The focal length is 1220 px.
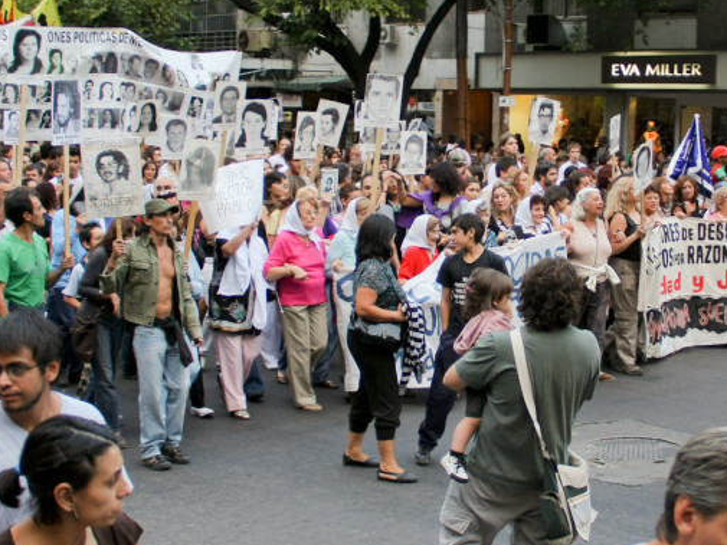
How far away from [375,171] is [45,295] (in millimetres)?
3632

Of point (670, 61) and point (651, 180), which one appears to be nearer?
point (651, 180)

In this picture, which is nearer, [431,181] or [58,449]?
[58,449]

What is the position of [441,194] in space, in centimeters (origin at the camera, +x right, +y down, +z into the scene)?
(67, -67, 1047)

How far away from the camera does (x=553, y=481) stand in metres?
4.88

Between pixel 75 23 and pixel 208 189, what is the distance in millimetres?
26192

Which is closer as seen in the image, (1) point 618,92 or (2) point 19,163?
(2) point 19,163

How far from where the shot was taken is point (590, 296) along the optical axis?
35.4 ft

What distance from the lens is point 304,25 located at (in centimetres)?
2839

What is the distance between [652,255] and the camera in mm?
11701

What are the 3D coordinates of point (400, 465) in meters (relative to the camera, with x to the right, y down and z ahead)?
(0.26, 1.31, 8.32)

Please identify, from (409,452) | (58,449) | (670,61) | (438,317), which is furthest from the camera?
(670,61)

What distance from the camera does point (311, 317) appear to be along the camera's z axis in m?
9.95

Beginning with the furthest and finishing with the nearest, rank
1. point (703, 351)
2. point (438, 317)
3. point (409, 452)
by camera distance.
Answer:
point (703, 351), point (438, 317), point (409, 452)

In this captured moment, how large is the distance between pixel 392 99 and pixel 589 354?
851 cm

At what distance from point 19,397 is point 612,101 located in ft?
105

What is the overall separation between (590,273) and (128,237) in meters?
3.89

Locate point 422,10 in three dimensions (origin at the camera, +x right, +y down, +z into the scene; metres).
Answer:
(1.84, -8.14, 37.64)

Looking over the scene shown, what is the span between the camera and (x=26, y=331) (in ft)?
12.5

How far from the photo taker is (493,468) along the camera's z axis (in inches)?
197

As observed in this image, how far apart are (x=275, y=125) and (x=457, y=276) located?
510 centimetres

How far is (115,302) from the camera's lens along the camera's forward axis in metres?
8.43

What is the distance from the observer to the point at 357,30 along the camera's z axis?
3848 centimetres
